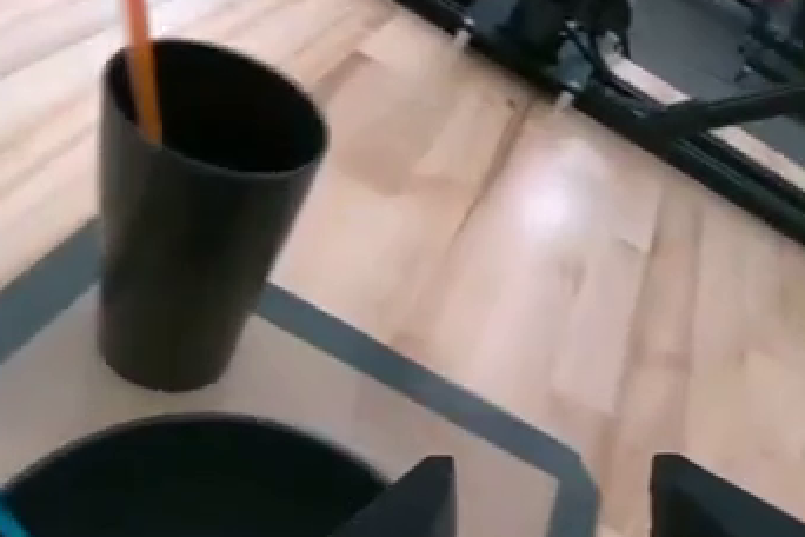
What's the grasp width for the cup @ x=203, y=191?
69 mm
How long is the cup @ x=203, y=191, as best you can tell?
138 mm
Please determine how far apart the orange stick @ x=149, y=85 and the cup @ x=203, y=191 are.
54 mm
